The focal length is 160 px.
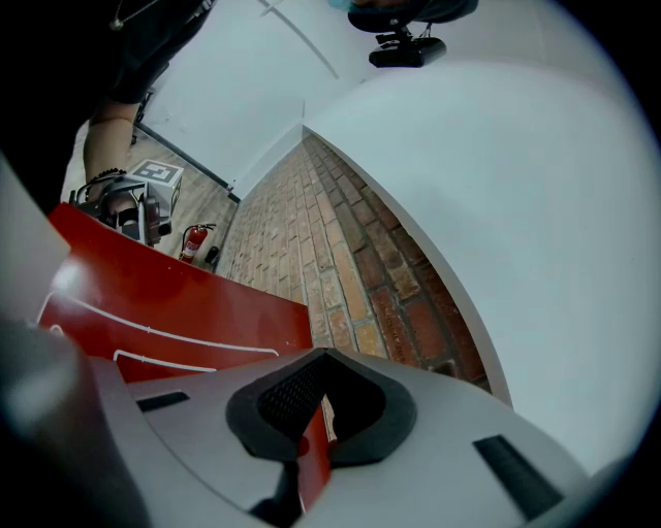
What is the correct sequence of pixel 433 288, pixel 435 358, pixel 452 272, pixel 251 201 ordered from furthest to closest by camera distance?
1. pixel 251 201
2. pixel 433 288
3. pixel 435 358
4. pixel 452 272

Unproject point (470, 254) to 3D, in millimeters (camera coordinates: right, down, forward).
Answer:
(159, -21, 137)

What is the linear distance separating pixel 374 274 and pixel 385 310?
0.299 feet

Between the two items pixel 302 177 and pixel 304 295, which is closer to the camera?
pixel 304 295

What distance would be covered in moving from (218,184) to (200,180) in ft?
0.956

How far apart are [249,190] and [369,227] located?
2291 millimetres

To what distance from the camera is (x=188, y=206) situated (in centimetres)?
136.9

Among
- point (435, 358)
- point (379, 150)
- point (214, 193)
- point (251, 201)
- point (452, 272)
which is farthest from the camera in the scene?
point (214, 193)

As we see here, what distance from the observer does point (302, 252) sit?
568 mm

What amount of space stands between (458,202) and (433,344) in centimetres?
23.5

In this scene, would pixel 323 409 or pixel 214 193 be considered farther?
pixel 214 193

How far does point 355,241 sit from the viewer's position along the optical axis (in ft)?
1.432

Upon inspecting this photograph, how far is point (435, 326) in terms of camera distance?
0.243m

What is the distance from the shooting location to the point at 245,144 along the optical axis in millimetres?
1573

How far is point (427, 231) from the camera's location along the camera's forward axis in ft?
0.584

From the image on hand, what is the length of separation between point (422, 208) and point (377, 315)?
22.4 cm

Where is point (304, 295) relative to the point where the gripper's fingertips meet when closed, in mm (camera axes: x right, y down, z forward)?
(-65, 15, 366)

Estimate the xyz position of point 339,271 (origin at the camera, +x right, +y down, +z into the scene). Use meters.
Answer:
(0.033, -0.005, 0.429)

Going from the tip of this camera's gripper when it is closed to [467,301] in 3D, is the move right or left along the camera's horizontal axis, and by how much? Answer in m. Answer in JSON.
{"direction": "right", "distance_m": 0.160}

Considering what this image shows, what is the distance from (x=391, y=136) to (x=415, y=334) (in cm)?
47.3

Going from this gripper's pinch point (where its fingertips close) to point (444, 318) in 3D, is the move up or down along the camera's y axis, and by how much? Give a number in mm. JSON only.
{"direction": "down", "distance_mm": 28}

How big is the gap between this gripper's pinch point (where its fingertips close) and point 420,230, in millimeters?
197

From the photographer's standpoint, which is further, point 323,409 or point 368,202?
point 368,202

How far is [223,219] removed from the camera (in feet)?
5.691

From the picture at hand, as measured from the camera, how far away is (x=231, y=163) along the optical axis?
5.643 ft

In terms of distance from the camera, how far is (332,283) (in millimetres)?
429

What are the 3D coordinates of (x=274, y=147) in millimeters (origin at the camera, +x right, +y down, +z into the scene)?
(-691, -1633, 1642)
